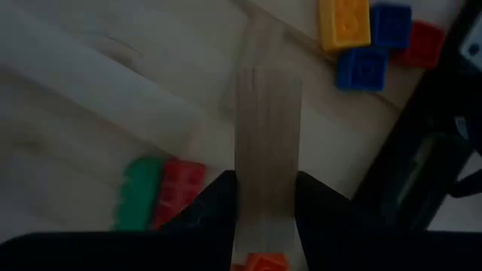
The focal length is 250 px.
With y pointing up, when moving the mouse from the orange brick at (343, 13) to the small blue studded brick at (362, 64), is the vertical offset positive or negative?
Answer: negative
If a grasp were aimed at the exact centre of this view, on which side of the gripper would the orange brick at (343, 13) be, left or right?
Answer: right
